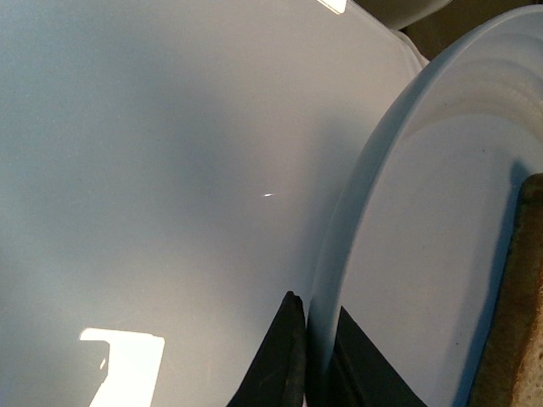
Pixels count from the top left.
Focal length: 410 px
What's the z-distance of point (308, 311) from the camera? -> 8.7 cm
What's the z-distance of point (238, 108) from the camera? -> 43.2 cm
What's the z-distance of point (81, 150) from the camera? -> 33.4 cm
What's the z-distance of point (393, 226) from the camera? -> 11.9 cm
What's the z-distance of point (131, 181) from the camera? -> 35.6 cm
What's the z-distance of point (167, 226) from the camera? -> 36.9 cm
